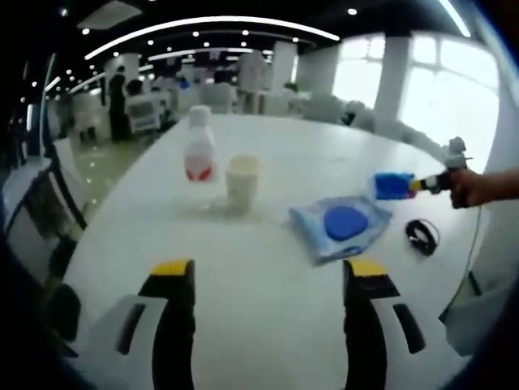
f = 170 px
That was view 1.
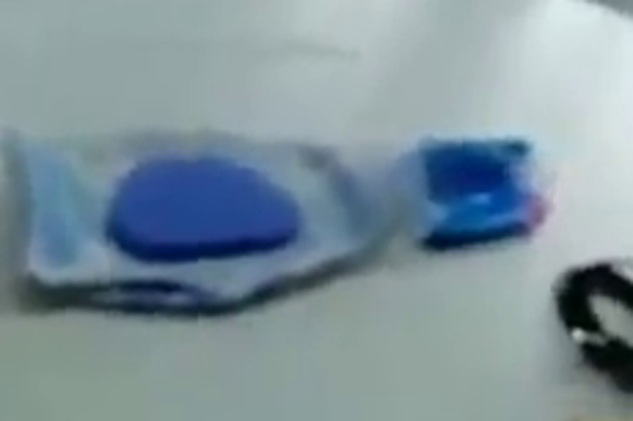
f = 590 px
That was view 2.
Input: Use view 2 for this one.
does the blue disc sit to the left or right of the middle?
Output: left
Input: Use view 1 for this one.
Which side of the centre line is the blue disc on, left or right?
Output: right
